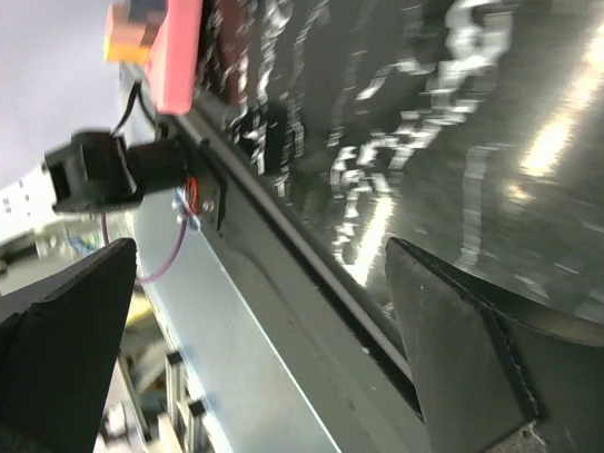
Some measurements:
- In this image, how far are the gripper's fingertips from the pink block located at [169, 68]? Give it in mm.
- 307 millimeters
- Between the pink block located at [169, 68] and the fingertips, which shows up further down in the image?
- the fingertips
